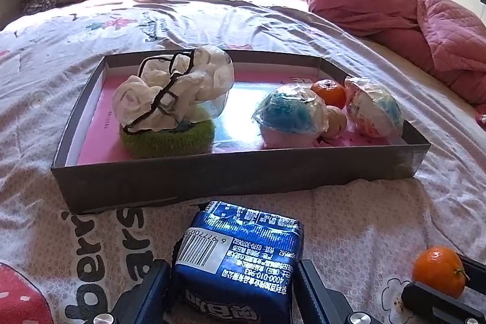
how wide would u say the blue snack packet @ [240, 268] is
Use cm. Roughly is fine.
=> 5 cm
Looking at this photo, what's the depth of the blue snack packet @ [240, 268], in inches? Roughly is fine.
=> 4 in
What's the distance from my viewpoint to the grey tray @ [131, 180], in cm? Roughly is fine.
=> 15 cm
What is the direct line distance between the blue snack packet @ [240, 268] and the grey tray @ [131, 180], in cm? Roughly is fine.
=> 8 cm
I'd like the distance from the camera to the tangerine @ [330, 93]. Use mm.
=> 261 mm
